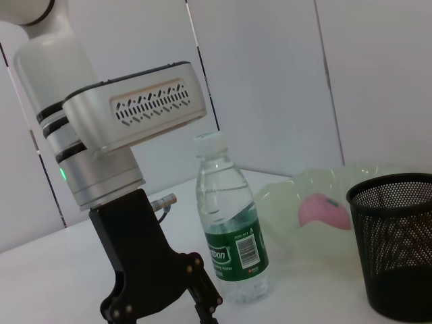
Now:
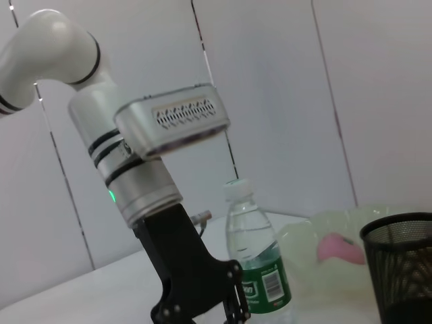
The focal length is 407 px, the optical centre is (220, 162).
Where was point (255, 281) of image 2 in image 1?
[228, 247]
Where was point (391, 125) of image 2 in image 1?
[386, 76]
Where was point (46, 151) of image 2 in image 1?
[9, 101]
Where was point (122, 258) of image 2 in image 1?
hidden
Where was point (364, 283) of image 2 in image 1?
[348, 249]
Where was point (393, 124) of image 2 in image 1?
[388, 75]
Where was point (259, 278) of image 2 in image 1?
[232, 243]
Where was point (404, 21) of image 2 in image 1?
out of view
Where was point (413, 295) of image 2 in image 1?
[402, 263]
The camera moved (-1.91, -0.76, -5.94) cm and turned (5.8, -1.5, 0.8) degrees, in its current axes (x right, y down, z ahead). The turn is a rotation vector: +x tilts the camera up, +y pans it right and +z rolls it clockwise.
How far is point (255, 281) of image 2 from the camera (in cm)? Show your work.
In image 1: (228, 247)
Lens distortion: small
Corrected for the turn = (228, 247) rotated by (-5.8, 1.5, -0.8) degrees = (241, 291)
Disparity in x = 241 - 255 = -14 px
Pixels from centre = 241 - 220 = 21 px
Depth = (focal length * move right - pixels from centre * move ahead) / disparity = (407 * (-1.91) - 21 * (-5.94)) / (-14) = (-777.37 - (-124.74)) / (-14) = -652.63 / (-14) = 46.6 cm
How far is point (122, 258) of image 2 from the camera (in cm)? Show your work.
In image 1: hidden, so can't triangulate
Depth ~ 96.6 cm
